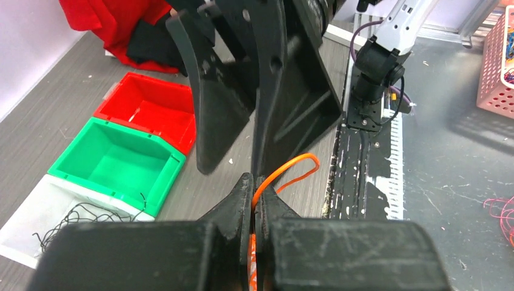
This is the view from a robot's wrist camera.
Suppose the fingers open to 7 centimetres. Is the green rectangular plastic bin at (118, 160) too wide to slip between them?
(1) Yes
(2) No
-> (1) Yes
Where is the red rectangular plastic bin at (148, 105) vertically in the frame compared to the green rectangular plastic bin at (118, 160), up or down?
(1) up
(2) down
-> (1) up
